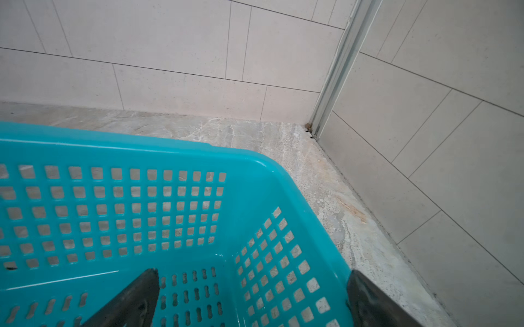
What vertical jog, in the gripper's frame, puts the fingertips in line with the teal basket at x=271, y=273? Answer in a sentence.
The up/down offset of the teal basket at x=271, y=273 from the tool axis, in the tool frame, is 3.4 inches down.
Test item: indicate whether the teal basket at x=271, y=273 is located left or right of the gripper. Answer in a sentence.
With respect to the fingers, the teal basket at x=271, y=273 is located on the right.
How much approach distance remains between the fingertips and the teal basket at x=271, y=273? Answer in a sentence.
In the pointing direction, the distance still to close between the jaws and the teal basket at x=271, y=273 is 2.4 inches.
